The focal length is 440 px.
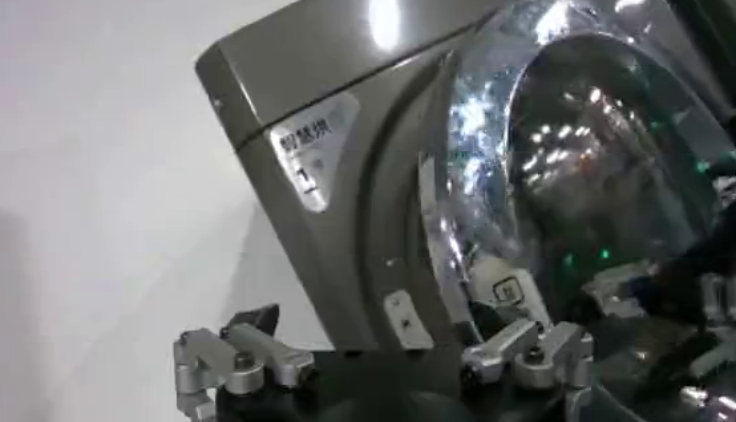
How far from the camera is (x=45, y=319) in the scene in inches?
46.17

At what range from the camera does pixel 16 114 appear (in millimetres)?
1262

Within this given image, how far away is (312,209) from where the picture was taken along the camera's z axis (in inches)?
21.55

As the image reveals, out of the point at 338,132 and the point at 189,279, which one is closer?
the point at 338,132

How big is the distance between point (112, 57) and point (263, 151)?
111.2cm

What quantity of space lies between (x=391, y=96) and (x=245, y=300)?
2.939 ft

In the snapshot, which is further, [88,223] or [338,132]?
[88,223]

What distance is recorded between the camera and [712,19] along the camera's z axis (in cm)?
68.9

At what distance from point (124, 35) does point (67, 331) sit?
0.910 metres

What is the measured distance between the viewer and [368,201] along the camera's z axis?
56.4 cm

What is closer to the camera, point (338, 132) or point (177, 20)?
point (338, 132)

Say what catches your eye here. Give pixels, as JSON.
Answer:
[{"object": "door", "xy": [571, 211]}]

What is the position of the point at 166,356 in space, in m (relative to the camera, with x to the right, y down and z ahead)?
(-0.560, 0.405, 1.204)

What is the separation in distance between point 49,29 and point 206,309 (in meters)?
0.999

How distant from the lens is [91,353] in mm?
1176

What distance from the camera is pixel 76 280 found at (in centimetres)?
120.4

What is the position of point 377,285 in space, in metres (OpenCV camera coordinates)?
(0.012, 0.095, 0.560)

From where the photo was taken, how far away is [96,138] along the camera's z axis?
1.289 m
